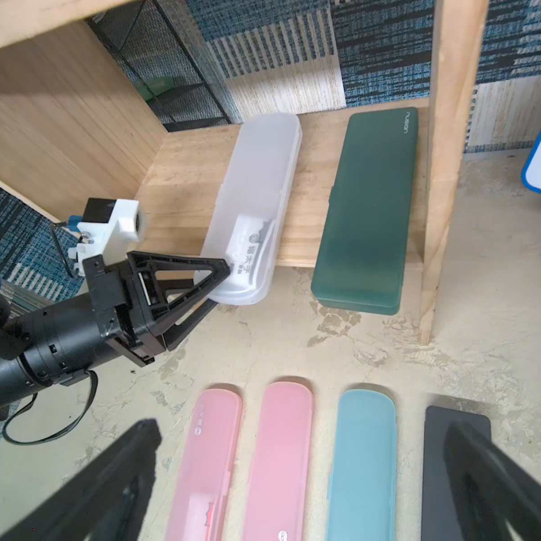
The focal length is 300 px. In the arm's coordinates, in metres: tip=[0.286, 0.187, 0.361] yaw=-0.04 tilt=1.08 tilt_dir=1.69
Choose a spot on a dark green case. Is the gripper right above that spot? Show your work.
Dark green case: at (370, 211)
Going straight down, the gripper lands at: (381, 475)
Error right in the image ≈ 0.031 m (as if seen from straight overhead; perspective puts the point's pixel left of the landing spot)
Error up in the image ≈ 0.177 m
Image right, in the arm's axes = (cos(yaw), sin(yaw)) = (cos(-0.04), sin(-0.04)) = (0.999, -0.040)
Image up, in the arm's axes = (-sin(yaw), cos(yaw)) = (0.040, 0.999)
Move = error right × image right + error up × image up = 0.031 × (0.999, -0.040) + 0.177 × (0.040, 0.999) = (0.038, 0.176) m
Target = tip + move = (0.286, 0.187) + (0.038, 0.176) = (0.324, 0.363) m
Length of the move = √(0.038² + 0.176²) = 0.180 m
Lined up (within 0.02 m)? 0.180 ≥ 0.02, so no
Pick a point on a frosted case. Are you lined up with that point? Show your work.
Frosted case: at (261, 187)
Going straight down, the gripper lands at: (381, 475)
Error right in the image ≈ -0.078 m
Error up in the image ≈ 0.239 m
Image right, in the arm's axes = (cos(yaw), sin(yaw)) = (cos(-0.04), sin(-0.04)) = (0.999, -0.040)
Image up, in the arm's axes = (-sin(yaw), cos(yaw)) = (0.040, 0.999)
Move = error right × image right + error up × image up = -0.078 × (0.999, -0.040) + 0.239 × (0.040, 0.999) = (-0.068, 0.242) m
Target = tip + move = (0.286, 0.187) + (-0.068, 0.242) = (0.218, 0.429) m
Length of the move = √((-0.068)² + 0.242²) = 0.251 m
Lined up (within 0.02 m)? 0.251 ≥ 0.02, so no
